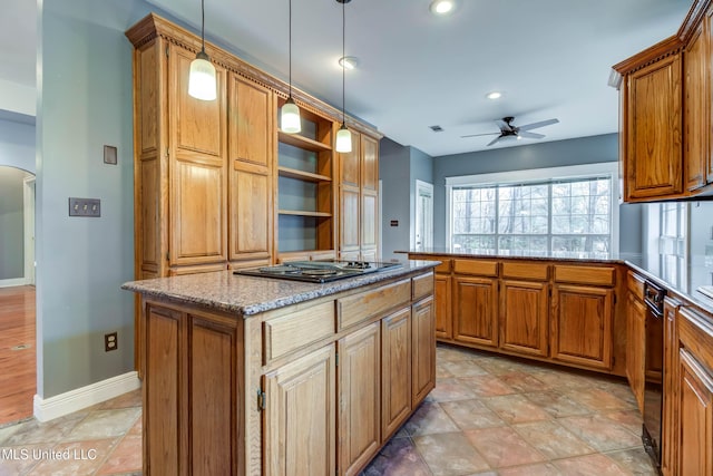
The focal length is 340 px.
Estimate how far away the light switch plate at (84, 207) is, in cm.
216.4
